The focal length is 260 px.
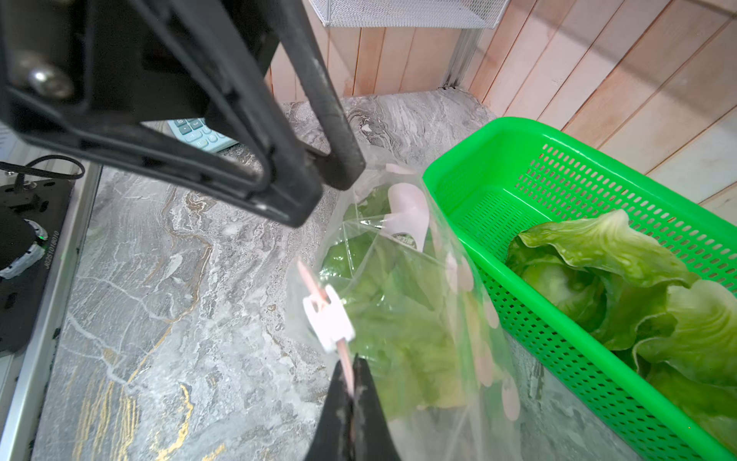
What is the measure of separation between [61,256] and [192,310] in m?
0.148

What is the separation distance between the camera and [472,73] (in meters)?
0.619

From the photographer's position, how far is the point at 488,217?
380mm

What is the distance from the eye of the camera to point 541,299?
8.39 inches

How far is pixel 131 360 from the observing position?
23.0 cm

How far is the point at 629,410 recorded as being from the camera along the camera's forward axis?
21.0 centimetres

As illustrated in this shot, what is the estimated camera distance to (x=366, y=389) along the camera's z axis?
63 millimetres

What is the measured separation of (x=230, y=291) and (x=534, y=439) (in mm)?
319

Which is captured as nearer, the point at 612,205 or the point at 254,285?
the point at 254,285

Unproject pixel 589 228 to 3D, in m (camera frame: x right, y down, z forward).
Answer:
(0.236, 0.001, 0.258)

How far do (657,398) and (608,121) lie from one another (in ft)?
1.357

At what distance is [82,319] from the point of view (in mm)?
244

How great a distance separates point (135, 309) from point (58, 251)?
0.104 m

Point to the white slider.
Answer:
[329, 319]

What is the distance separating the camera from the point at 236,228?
32.2cm

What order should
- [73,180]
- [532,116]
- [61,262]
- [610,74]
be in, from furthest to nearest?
1. [532,116]
2. [610,74]
3. [73,180]
4. [61,262]

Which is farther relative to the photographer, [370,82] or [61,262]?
[370,82]

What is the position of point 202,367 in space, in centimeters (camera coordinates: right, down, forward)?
(-13.6, 11.9, 23.3)
